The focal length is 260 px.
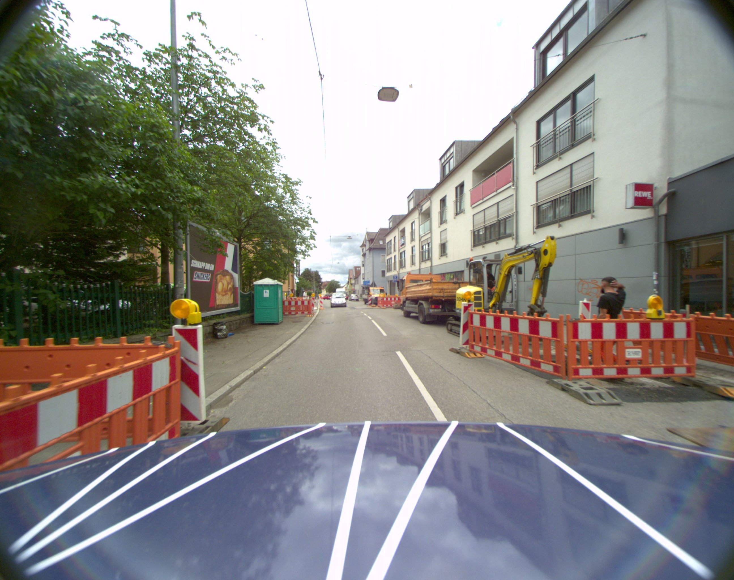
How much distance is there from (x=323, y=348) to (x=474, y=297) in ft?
16.1

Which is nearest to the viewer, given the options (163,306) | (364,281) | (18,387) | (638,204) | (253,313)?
(18,387)

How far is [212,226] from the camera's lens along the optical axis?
209 inches

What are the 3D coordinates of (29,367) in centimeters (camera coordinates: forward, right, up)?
(234, -307, -68)

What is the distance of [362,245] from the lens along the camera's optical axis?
63.8 meters

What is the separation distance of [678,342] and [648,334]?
1.77 feet

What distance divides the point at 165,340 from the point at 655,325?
1103 cm

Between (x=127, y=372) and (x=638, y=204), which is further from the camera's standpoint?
(x=638, y=204)

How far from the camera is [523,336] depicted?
4.57 metres

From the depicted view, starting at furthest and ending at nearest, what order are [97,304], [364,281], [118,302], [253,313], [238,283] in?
[364,281]
[253,313]
[238,283]
[118,302]
[97,304]

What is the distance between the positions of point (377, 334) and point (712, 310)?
9.93 m

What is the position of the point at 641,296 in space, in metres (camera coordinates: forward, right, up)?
(7.89, 8.37, -0.12)

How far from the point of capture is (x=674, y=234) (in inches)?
277

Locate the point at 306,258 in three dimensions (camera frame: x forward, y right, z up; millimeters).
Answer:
(12865, -3070, 1703)

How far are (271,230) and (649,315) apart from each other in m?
13.4

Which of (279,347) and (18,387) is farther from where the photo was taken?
(279,347)

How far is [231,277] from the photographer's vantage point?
10.1 metres

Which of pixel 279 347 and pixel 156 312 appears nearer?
pixel 156 312

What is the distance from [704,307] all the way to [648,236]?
2.53 meters

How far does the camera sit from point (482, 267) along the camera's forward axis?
26.3 feet

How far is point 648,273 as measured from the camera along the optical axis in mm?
7696

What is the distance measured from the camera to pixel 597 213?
30.2 feet

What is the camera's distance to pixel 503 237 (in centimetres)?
1427
